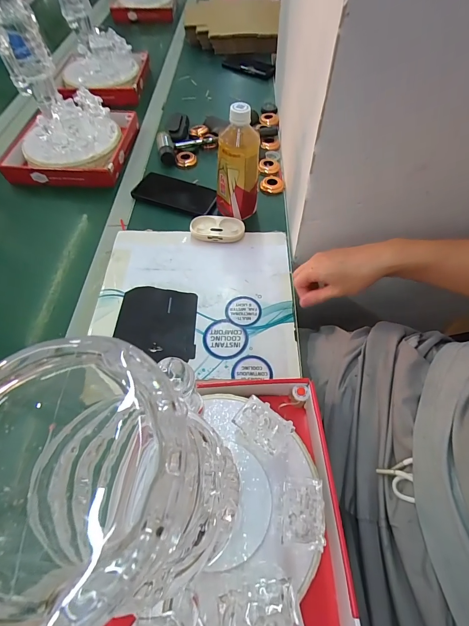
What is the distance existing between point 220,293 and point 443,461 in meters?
0.346

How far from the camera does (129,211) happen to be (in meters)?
0.613

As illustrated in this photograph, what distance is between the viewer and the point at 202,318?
0.479m

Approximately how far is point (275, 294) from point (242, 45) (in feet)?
3.120

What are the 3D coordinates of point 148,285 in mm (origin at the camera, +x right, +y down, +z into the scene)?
(-141, -45, 514)

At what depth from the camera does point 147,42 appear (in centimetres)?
131.5

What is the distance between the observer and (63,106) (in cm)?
58.7

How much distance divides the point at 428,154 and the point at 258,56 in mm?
871

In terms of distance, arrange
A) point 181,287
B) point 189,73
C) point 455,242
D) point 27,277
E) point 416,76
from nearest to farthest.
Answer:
point 416,76 < point 455,242 < point 181,287 < point 27,277 < point 189,73

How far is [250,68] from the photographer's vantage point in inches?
37.38

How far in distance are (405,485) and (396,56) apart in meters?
0.413

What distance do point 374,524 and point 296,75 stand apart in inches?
28.86

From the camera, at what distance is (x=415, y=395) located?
1.098 ft

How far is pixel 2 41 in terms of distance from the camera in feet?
1.689

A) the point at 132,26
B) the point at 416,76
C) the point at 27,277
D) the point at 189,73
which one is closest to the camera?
the point at 416,76

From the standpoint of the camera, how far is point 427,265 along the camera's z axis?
14.13 inches

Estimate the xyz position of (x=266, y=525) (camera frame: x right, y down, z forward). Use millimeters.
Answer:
(31, 202, 302)

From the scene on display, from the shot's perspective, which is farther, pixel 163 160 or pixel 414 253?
pixel 163 160

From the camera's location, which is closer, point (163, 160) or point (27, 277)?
point (163, 160)

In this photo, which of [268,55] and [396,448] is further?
[268,55]

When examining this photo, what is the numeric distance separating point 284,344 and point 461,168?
0.320 m

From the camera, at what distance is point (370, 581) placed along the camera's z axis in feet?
1.028

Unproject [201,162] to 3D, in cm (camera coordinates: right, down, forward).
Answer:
(-7.4, -33.3, 69.1)
